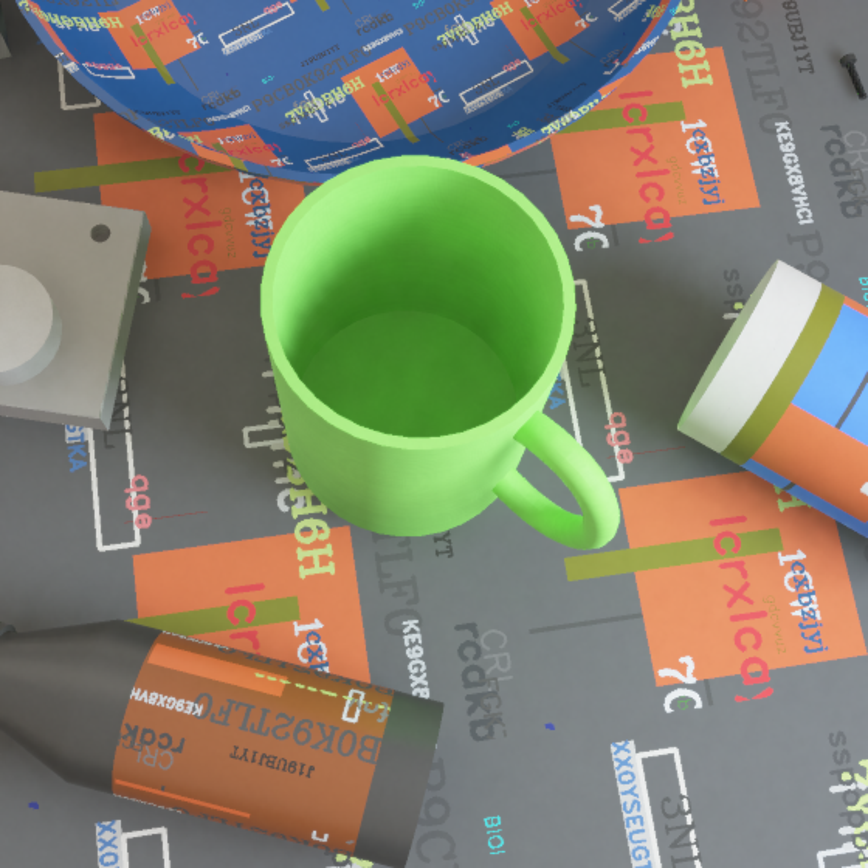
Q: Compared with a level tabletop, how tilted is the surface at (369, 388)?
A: 0°
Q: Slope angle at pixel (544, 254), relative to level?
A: 89°
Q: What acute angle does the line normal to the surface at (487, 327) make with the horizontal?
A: 0°
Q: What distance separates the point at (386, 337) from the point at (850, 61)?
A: 0.202 m
